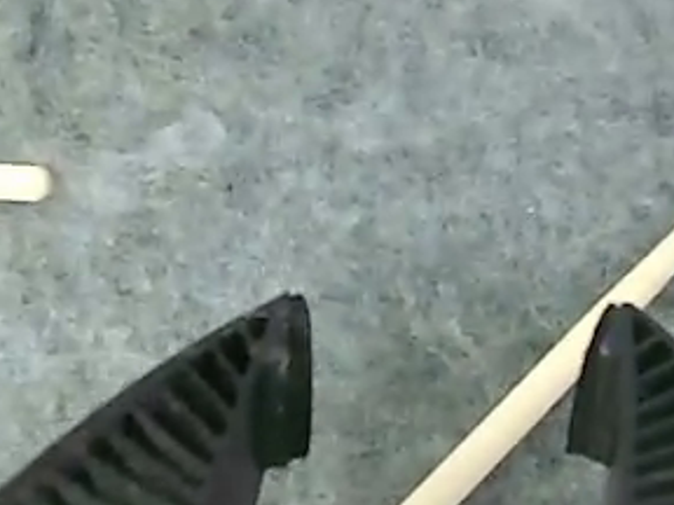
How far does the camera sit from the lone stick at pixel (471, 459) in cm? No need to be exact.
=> 16 cm
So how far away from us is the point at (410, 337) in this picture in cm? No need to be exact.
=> 16 cm
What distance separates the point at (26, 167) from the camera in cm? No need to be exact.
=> 16 cm
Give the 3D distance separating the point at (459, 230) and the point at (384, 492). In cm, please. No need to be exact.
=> 4 cm
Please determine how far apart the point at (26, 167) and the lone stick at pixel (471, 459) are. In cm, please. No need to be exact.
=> 8 cm
